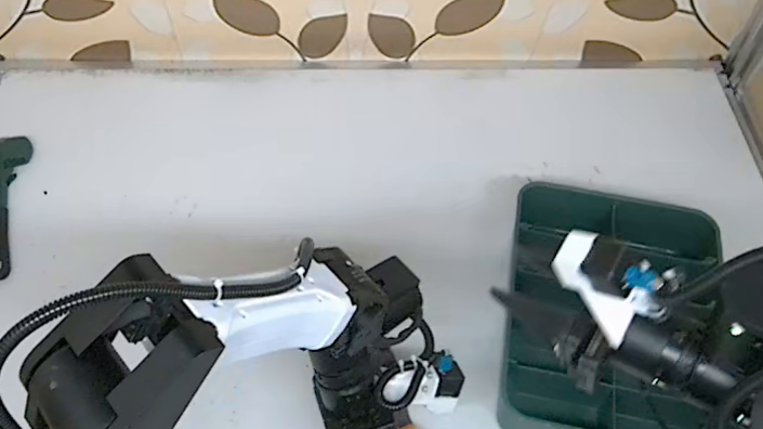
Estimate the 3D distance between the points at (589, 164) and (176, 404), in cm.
77.7
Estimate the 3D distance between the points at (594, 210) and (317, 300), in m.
0.484
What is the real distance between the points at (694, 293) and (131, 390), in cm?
36.0
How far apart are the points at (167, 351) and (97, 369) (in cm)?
5.6
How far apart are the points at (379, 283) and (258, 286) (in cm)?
20.0
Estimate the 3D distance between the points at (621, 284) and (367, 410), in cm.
32.8
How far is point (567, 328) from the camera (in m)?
0.599
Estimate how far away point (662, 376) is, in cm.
58.2
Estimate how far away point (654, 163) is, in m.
1.108
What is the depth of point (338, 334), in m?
0.664
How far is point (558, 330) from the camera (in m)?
0.595
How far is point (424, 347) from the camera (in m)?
0.810
